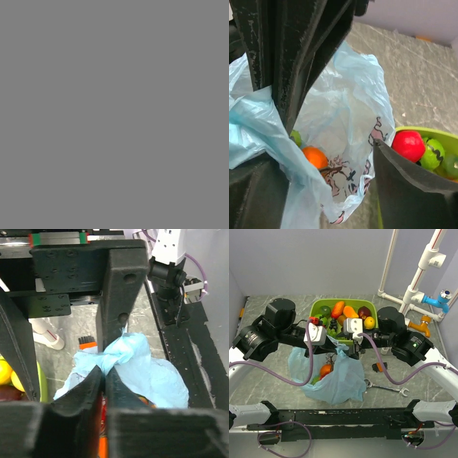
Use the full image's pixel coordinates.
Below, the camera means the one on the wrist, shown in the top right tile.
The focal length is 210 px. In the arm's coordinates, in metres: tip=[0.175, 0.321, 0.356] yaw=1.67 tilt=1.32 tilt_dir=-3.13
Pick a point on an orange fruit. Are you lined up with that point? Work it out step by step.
Orange fruit: pixel (315, 157)
Spot straight below the gripper: (289, 191)
Error right in the image: about 0.035 m
Error up in the image: about 0.053 m
Image right, in the arm's axes = (cos(yaw), sin(yaw)) = (cos(1.67), sin(1.67)) = (-0.099, 0.995)
Image up, in the arm's axes = (-sin(yaw), cos(yaw)) = (-0.995, -0.099)
Move = error right * image right + error up * image up = 0.035 * (-0.099, 0.995) + 0.053 * (-0.995, -0.099) = (-0.056, 0.030) m
New position = tip + move = (0.175, 0.321) + (-0.056, 0.030) = (0.119, 0.351) m
Distance to move = sqrt((-0.056)^2 + 0.030^2) = 0.064 m
Lined up (within 0.02 m)? 0.064 >= 0.02, so no
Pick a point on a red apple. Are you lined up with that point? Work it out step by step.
Red apple: pixel (408, 145)
Spot straight below the gripper: (289, 191)
Error right in the image: about 0.240 m
Error up in the image: about 0.093 m
Image right, in the arm's axes = (cos(yaw), sin(yaw)) = (cos(1.67), sin(1.67)) = (-0.099, 0.995)
Image up, in the arm's axes = (-sin(yaw), cos(yaw)) = (-0.995, -0.099)
Move = error right * image right + error up * image up = 0.240 * (-0.099, 0.995) + 0.093 * (-0.995, -0.099) = (-0.116, 0.230) m
New position = tip + move = (0.175, 0.321) + (-0.116, 0.230) = (0.059, 0.551) m
Distance to move = sqrt((-0.116)^2 + 0.230^2) = 0.258 m
Lined up (within 0.02 m)? 0.258 >= 0.02, so no
